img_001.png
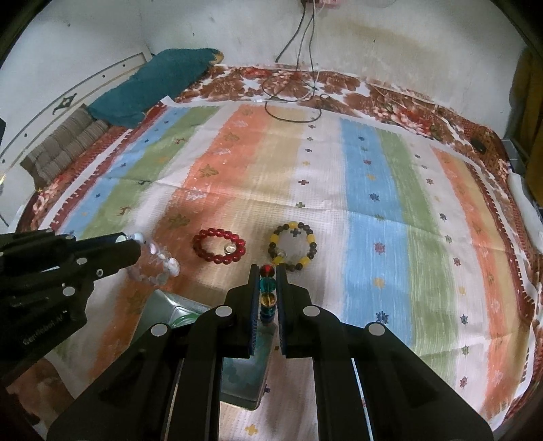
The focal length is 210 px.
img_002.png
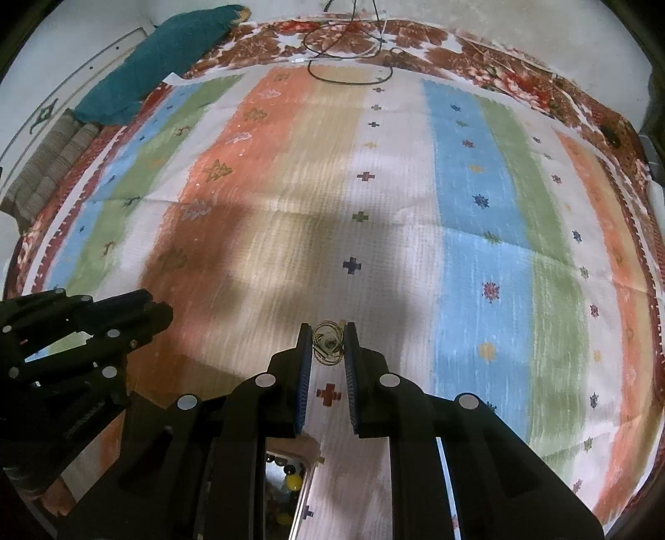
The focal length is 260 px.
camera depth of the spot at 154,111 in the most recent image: 409 millimetres
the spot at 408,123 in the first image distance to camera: 595 millimetres
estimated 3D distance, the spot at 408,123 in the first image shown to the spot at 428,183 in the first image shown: 353 millimetres
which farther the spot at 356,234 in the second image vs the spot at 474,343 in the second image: the spot at 356,234 in the second image
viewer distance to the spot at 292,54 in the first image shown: 721 millimetres
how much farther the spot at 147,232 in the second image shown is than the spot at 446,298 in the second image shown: 43 millimetres
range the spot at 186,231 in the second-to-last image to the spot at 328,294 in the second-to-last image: 234 millimetres
